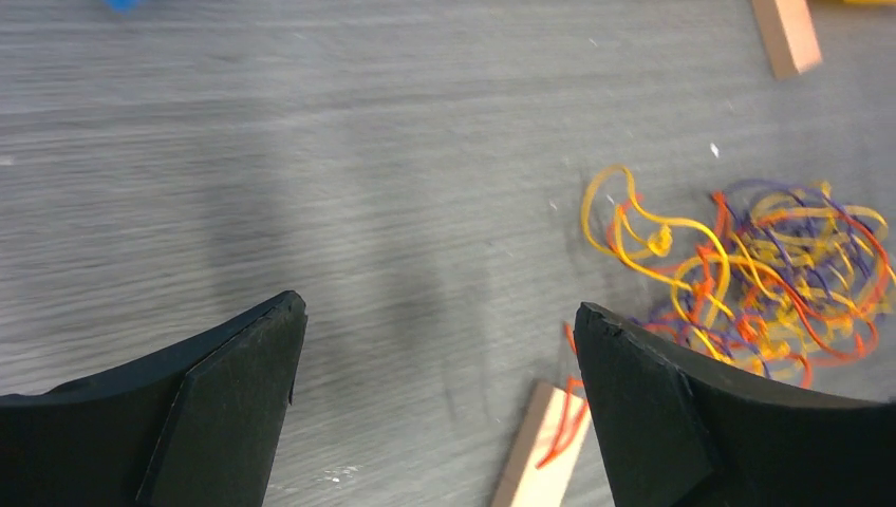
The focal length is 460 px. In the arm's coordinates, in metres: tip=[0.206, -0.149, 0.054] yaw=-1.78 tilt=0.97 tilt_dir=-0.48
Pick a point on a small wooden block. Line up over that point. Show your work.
Small wooden block: at (542, 485)
Going straight down, the gripper lands at: (400, 303)
Offset right in the picture ≈ 0.060 m
Offset up in the picture ≈ -0.079 m
Picture right, in the arm's axes = (cos(yaw), sin(yaw)) = (cos(-1.78), sin(-1.78)) = (-0.208, -0.978)
Picture up, in the arm's axes = (-sin(yaw), cos(yaw)) = (0.978, -0.208)
Move = offset right · picture right + offset up · picture up = 0.060 · (-0.208, -0.978) + (-0.079) · (0.978, -0.208) = (-0.090, -0.042) m
New position = tip + move = (0.206, -0.149) + (-0.090, -0.042) = (0.116, -0.191) m
Length of the move = √((-0.090)² + (-0.042)²) = 0.099 m
Lined up already (within 0.02 m)? 0.099 ≥ 0.02, so no
